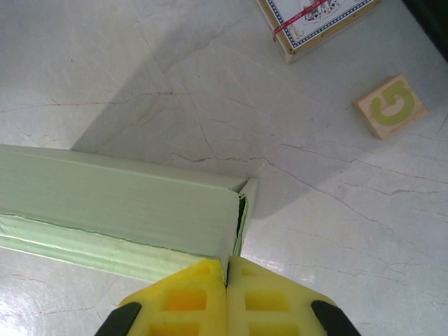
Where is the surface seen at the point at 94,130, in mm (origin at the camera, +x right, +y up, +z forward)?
(-100, 31, 218)

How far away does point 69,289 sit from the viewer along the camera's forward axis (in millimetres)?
244

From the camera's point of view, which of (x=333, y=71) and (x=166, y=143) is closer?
(x=333, y=71)

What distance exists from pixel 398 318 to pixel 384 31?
200 millimetres

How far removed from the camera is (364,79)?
0.591 feet

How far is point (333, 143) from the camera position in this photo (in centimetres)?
18.9

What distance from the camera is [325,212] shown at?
197mm

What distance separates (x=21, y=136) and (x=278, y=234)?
22.6 centimetres

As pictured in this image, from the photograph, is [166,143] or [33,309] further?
[33,309]

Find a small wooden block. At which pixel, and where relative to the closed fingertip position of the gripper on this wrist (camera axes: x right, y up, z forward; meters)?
(390, 106), offset (0.102, 0.073, 0.074)

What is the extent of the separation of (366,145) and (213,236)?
0.139 m

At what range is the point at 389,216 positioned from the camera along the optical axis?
0.189 meters

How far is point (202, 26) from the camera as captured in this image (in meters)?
0.193

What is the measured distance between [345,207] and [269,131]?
0.076 meters

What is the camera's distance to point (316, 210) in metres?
0.197

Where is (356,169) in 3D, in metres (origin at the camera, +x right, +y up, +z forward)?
(0.094, 0.000, 0.189)

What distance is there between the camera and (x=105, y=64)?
0.686ft

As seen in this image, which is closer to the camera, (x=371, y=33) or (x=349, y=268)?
(x=371, y=33)
